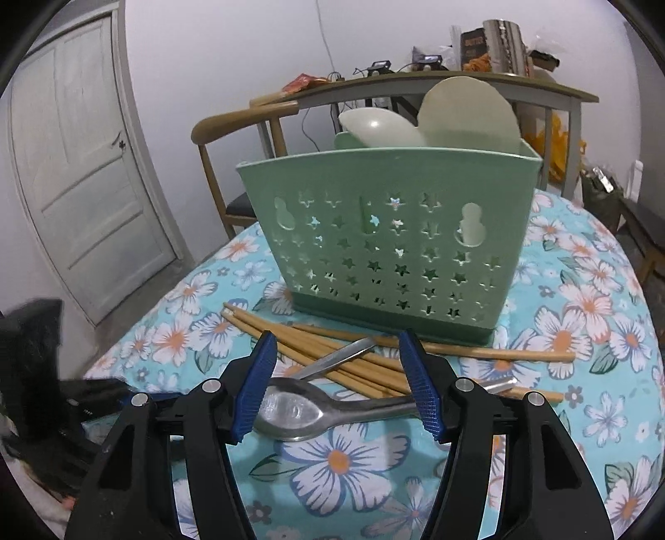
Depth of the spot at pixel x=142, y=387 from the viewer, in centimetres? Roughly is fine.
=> 18 cm
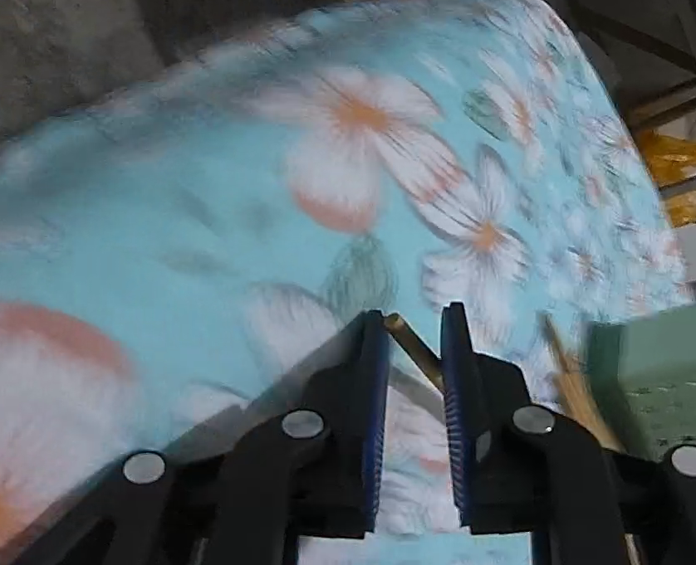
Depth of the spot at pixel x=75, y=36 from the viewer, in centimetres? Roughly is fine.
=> 56 cm
